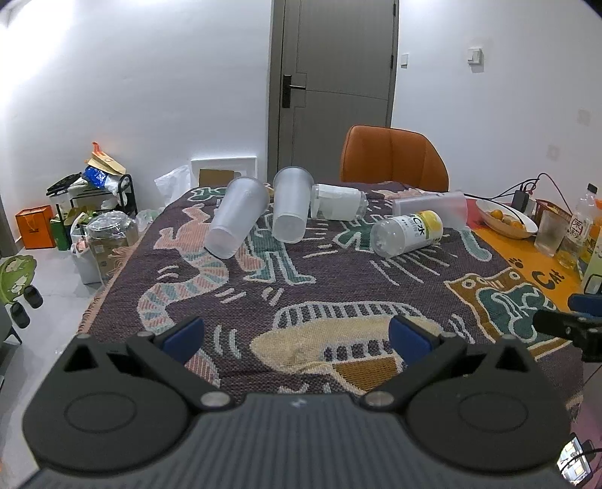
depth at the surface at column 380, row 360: 26.4 centimeters
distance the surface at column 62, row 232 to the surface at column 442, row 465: 234.7 centimeters
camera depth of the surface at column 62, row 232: 154.1 centimeters
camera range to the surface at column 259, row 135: 173.9 centimeters
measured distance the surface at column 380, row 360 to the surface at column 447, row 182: 95.2 centimeters
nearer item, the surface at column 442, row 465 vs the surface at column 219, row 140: the surface at column 442, row 465
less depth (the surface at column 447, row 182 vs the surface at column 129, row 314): the surface at column 129, row 314
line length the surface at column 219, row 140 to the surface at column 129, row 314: 166.0 centimeters
